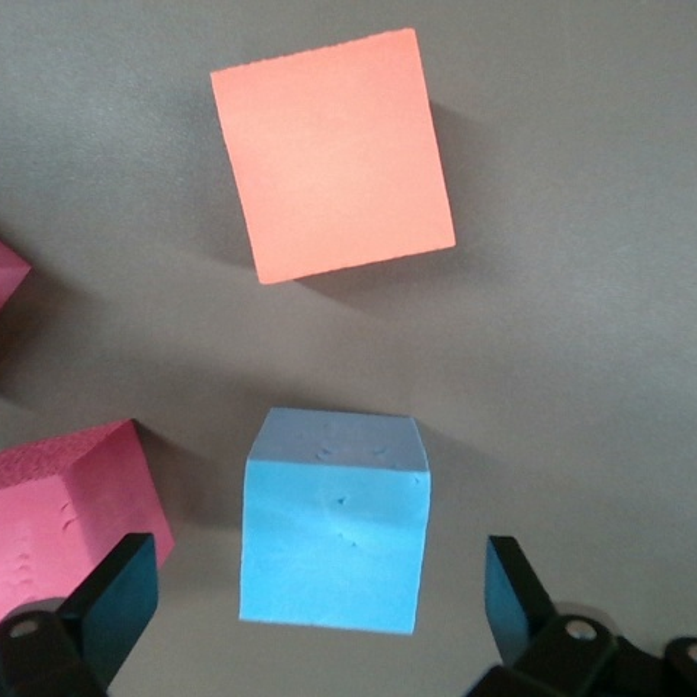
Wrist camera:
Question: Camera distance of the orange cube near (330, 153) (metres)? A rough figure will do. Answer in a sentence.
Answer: The range from the camera to the orange cube near (330, 153) is 0.16 m.

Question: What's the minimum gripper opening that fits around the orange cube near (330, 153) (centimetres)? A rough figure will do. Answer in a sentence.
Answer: To grasp the orange cube near (330, 153), the gripper must open about 6 cm.

